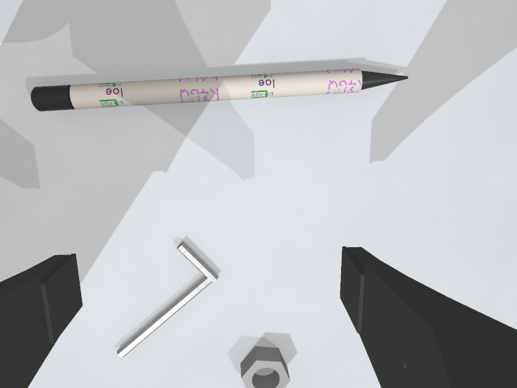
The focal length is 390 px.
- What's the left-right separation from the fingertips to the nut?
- 1.7 centimetres right
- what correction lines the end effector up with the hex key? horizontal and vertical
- 1.9 centimetres left, then 3.3 centimetres down
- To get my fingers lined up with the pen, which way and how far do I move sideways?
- 0.3 centimetres left
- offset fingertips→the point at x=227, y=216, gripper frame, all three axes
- 0.3 centimetres right, then 0.5 centimetres up, then 4.6 centimetres forward
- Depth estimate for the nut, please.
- 17.0 centimetres
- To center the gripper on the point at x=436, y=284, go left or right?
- right
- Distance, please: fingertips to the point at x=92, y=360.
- 9.6 centimetres
